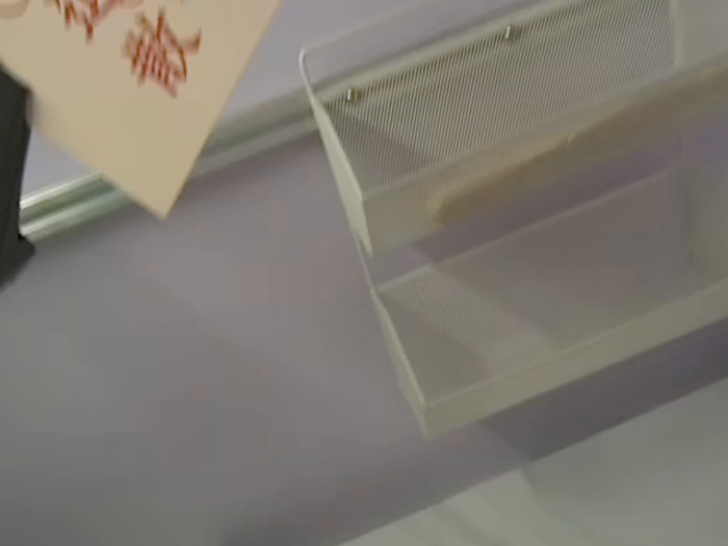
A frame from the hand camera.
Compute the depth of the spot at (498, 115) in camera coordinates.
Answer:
Around 0.621 metres.
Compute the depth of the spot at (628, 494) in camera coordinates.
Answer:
Around 0.649 metres.
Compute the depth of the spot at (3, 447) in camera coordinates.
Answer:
Around 0.652 metres.
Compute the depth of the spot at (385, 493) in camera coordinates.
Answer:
Around 0.753 metres.
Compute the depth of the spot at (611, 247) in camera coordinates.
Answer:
Around 0.674 metres.
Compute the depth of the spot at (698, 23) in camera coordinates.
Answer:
Around 0.599 metres.
